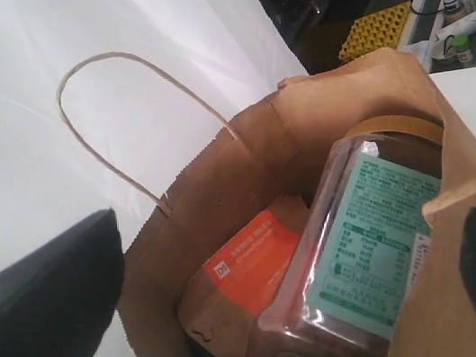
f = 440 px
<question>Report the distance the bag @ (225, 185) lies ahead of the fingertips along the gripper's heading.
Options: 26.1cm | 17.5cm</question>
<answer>17.5cm</answer>
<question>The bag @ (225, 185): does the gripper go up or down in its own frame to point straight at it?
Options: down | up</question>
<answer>down</answer>
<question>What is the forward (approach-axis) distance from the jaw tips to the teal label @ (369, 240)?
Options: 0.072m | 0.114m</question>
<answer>0.072m</answer>
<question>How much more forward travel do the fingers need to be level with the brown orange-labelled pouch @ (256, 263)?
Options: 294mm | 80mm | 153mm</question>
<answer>153mm</answer>
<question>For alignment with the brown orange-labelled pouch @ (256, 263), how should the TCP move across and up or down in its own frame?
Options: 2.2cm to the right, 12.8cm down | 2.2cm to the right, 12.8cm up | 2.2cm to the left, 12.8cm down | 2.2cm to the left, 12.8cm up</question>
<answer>2.2cm to the left, 12.8cm down</answer>
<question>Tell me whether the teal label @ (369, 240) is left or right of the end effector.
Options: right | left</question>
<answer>right</answer>
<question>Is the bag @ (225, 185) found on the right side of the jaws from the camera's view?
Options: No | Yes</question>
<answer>No</answer>
